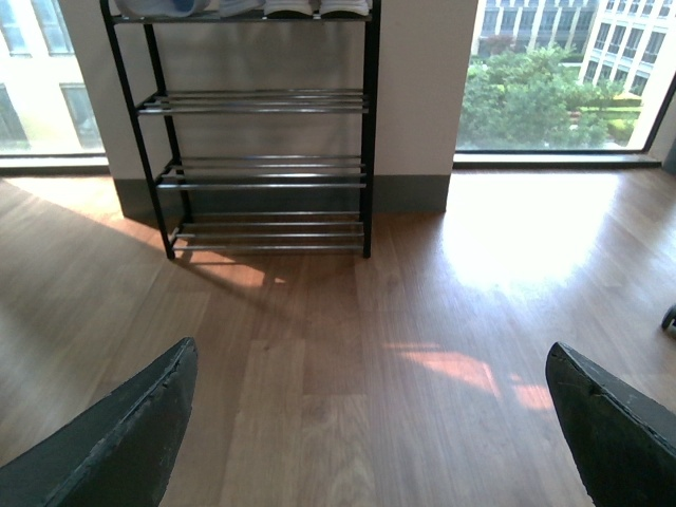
From the lens, point column 125, row 411 is about 7.2 cm away.
Judging by eye, point column 580, row 210 is 126.8 cm from the camera.
In this image, the depth of point column 622, row 142 is roughly 156.0 cm.
Relative to the camera, point column 168, row 406 sits at a depth of 8.2 cm.
The camera sees point column 158, row 185 at a depth of 106.1 cm.
